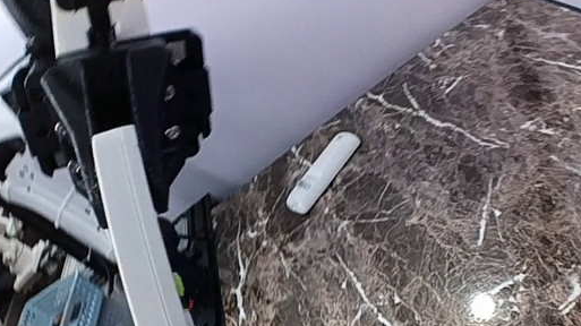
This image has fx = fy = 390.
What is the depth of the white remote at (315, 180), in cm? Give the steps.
Real span ≈ 14.7 cm
Opposite edges: (292, 211), (353, 134)
Span in pixels = √((353 − 292)² + (211 − 134)²) = 98 px
Distance from the camera = focal length × real span / span in pixels = 390 × 14.7 / 98 = 58.5 cm
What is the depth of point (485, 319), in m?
0.300
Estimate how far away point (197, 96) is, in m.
0.206
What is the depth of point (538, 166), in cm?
34.5
